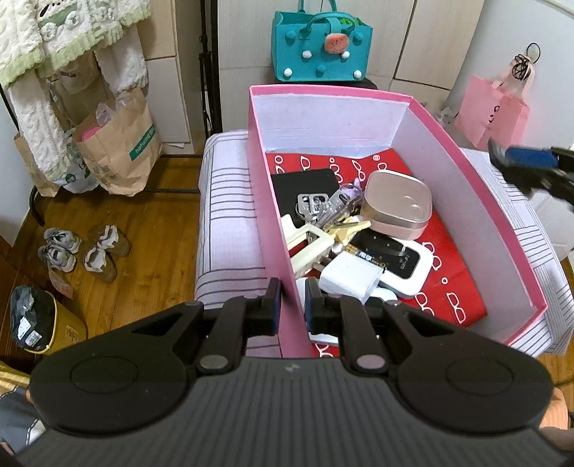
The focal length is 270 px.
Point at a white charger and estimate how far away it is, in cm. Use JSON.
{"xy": [350, 277], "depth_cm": 21.0}
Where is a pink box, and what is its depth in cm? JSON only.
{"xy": [330, 119], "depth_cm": 30.3}
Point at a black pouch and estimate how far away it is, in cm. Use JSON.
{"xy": [305, 180], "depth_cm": 28.3}
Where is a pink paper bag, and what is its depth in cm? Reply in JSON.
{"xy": [492, 111], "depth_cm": 72.4}
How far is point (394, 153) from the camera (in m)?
0.341
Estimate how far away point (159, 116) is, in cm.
105.1
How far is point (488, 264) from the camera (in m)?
0.207
